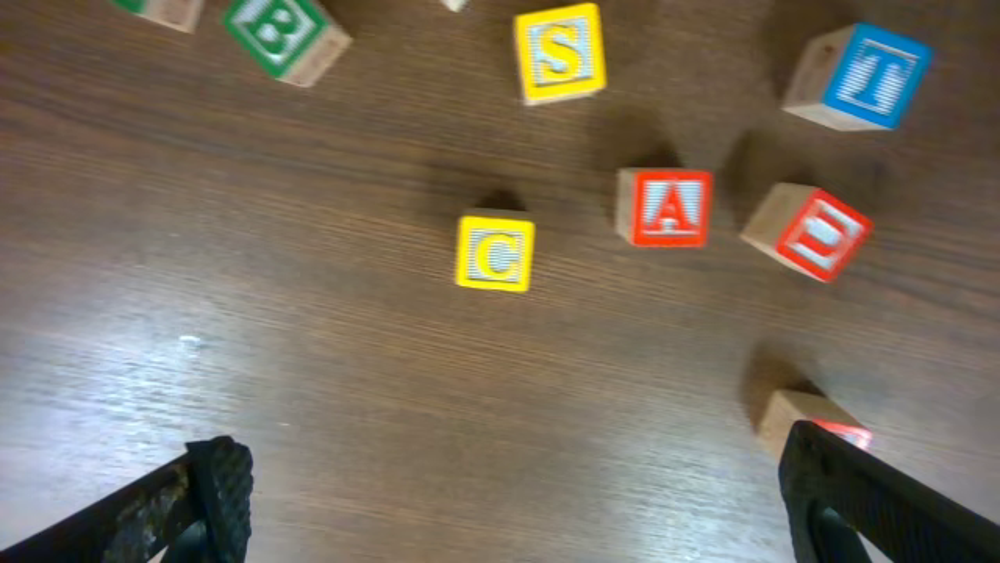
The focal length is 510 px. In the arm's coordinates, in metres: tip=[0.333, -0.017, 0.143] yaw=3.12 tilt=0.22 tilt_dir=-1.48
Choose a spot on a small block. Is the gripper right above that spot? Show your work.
Small block: pixel (494, 232)
Spot straight below the gripper: (506, 295)
Offset right in the picture ≈ -0.006 m
Offset up in the picture ≈ 0.027 m
Picture right, in the arm's axes = (cos(yaw), sin(yaw)) = (cos(3.12), sin(3.12)) = (-1.000, 0.022)
Picture up, in the arm's axes = (-sin(yaw), cos(yaw)) = (-0.022, -1.000)
Move = offset right × picture right + offset up × picture up = -0.006 × (-1.000, 0.022) + 0.027 × (-0.022, -1.000) = (0.005, -0.027) m
Goal = tip + move = (0.333, -0.017) + (0.005, -0.027) = (0.338, -0.044) m
Distance to move = √(0.005² + (-0.027)²) = 0.027 m
Lined up (within 0.02 m)? 0.027 ≥ 0.02, so no
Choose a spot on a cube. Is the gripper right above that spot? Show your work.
Cube: pixel (863, 64)
Spot straight below the gripper: (506, 295)
Offset right in the picture ≈ 0.131 m
Offset up in the picture ≈ 0.092 m
Picture right, in the arm's axes = (cos(yaw), sin(yaw)) = (cos(3.12), sin(3.12)) = (-1.000, 0.022)
Picture up, in the arm's axes = (-sin(yaw), cos(yaw)) = (-0.022, -1.000)
Move = offset right × picture right + offset up × picture up = 0.131 × (-1.000, 0.022) + 0.092 × (-0.022, -1.000) = (-0.133, -0.089) m
Goal = tip + move = (0.333, -0.017) + (-0.133, -0.089) = (0.200, -0.106) m
Distance to move = √((-0.133)² + (-0.089)²) = 0.160 m
Lined up (within 0.02 m)? 0.160 ≥ 0.02, so no
